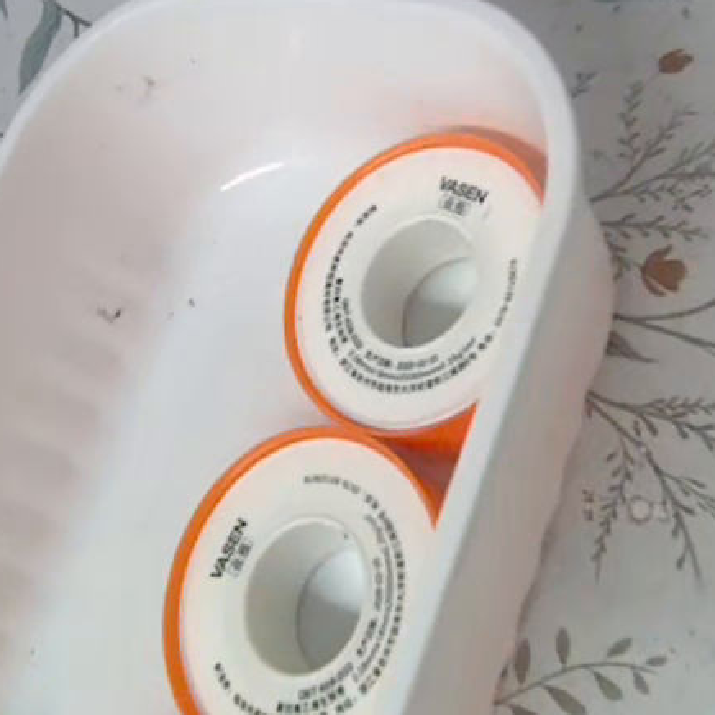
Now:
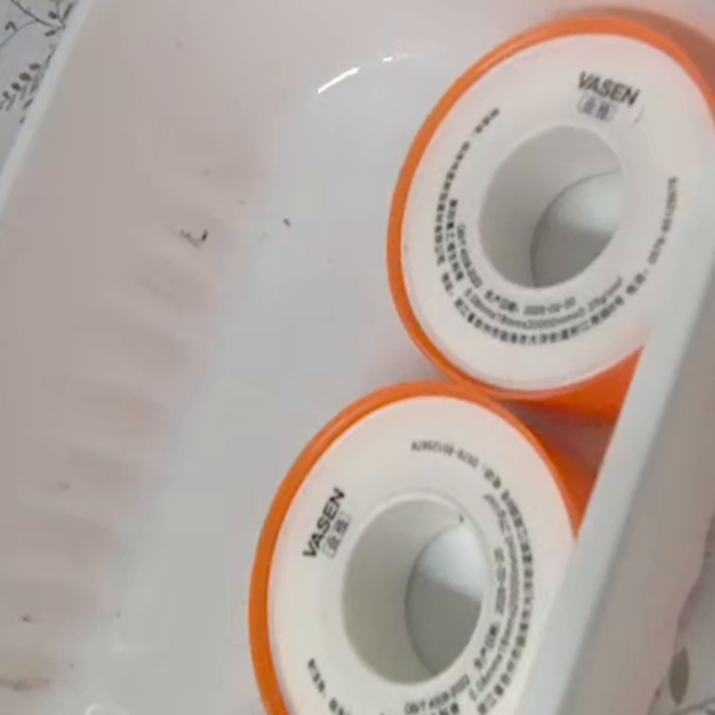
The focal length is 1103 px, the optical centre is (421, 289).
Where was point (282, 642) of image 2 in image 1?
[192, 650]
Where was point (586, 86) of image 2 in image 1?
[446, 188]
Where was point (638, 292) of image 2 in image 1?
[487, 349]
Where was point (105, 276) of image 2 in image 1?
[31, 346]
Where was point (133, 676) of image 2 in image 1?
[47, 706]
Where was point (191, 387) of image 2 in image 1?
[103, 447]
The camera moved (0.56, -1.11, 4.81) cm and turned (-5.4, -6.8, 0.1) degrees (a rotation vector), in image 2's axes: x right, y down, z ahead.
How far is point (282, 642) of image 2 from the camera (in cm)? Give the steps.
In image 1: (192, 650)
Lens distortion: small, but non-square pixels can throw off triangulation
Depth ≈ 21.5 cm
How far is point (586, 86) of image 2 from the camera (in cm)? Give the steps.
In image 1: (446, 188)
Lens distortion: small, but non-square pixels can throw off triangulation
Depth ≈ 21.5 cm
